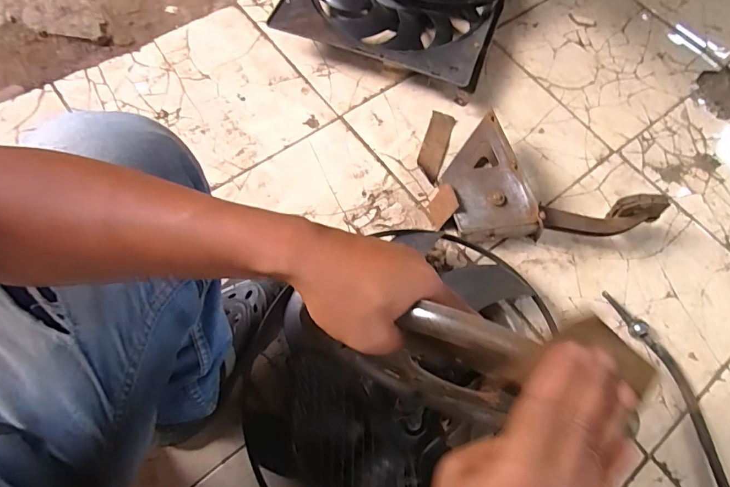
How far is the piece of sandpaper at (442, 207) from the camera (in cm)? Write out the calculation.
Edges: (454, 190), (428, 219)
True size ≈ 7.0 cm
Size in the image = sqrt((454 - 428)^2 + (219 - 190)^2) = 39 px
Focal length ≈ 430 px
Depth = focal length * true size / size in the image = 430 * 7.0 / 39 = 77.2 cm
